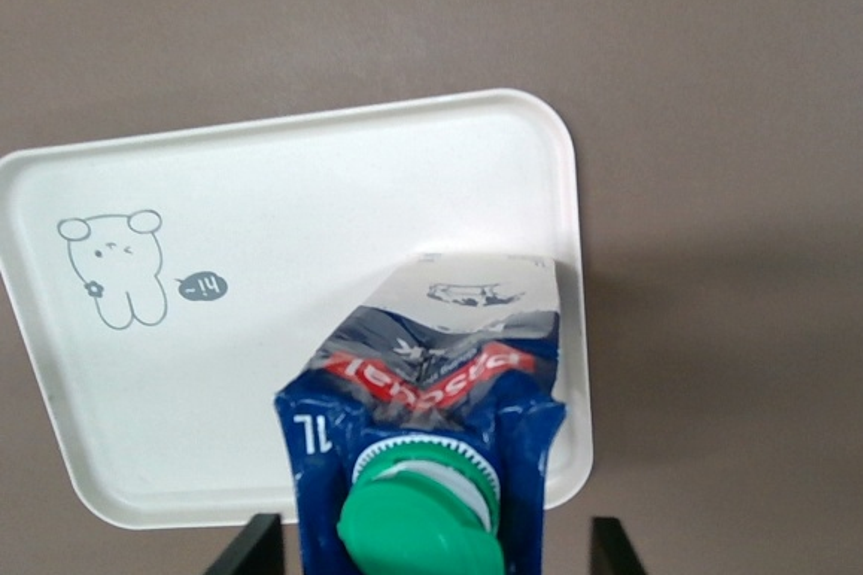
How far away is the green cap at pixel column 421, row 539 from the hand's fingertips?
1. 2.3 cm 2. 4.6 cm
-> 2
